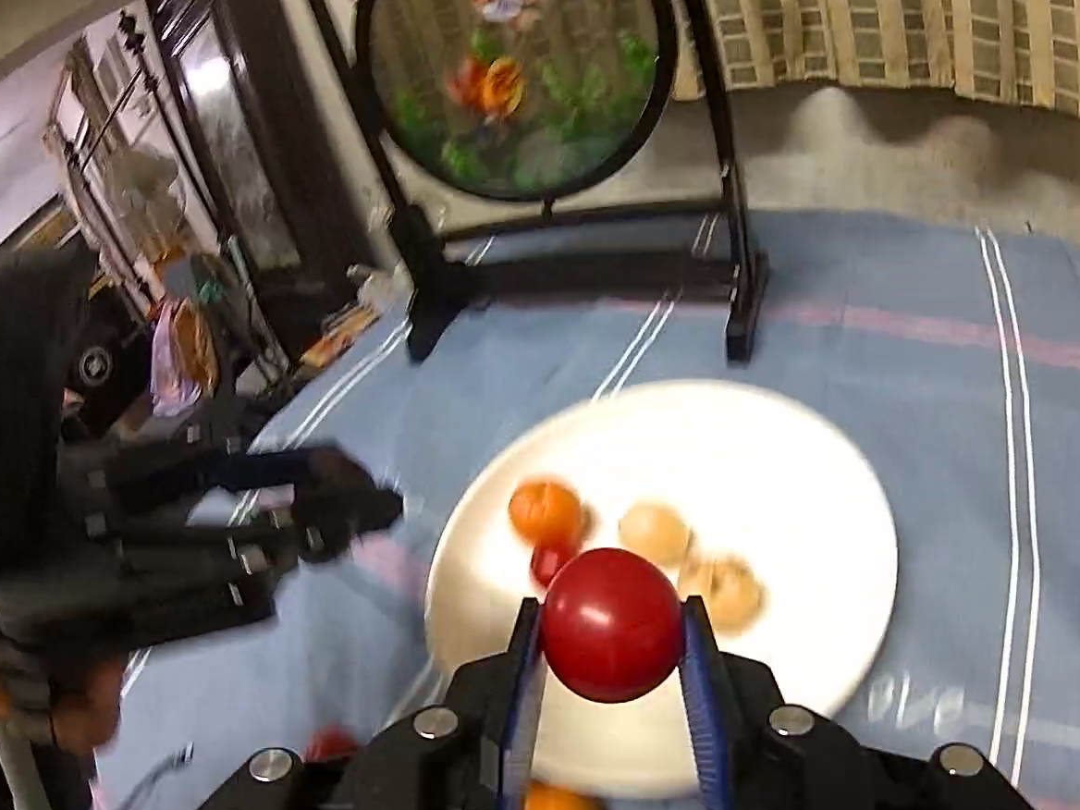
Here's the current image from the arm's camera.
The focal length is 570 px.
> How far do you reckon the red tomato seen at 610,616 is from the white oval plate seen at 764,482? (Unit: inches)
9.7 inches
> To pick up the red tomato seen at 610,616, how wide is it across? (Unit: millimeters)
28 millimeters
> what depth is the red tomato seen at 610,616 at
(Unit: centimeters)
10.4 centimeters
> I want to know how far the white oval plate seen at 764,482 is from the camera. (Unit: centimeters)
33.3 centimeters
